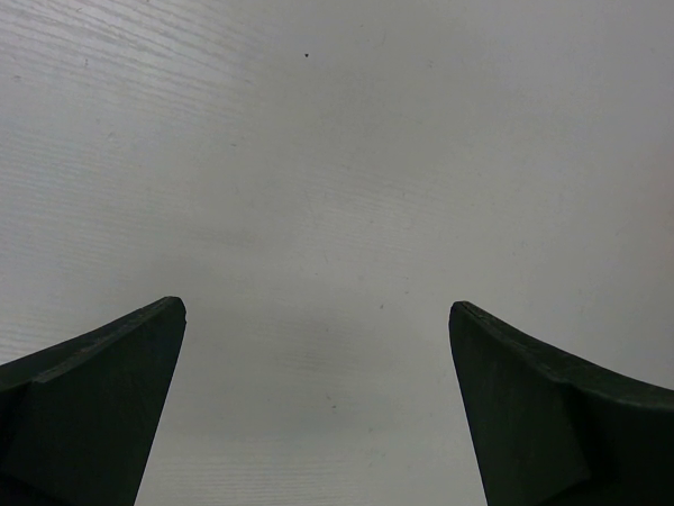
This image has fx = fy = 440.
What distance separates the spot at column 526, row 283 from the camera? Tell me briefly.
About 0.329 meters.
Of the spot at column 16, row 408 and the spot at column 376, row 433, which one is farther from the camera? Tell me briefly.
The spot at column 376, row 433, it's more distant.
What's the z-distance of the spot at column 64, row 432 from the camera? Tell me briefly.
Around 0.083 meters.
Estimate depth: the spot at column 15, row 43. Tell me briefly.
It's 0.196 meters away.
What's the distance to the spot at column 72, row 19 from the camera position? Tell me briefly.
Looks like 0.202 meters.
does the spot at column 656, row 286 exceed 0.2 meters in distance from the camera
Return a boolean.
True
